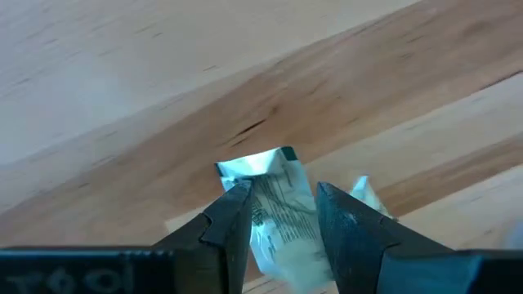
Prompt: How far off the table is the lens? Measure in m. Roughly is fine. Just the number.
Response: 0.10

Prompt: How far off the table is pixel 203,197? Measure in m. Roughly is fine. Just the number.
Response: 0.00

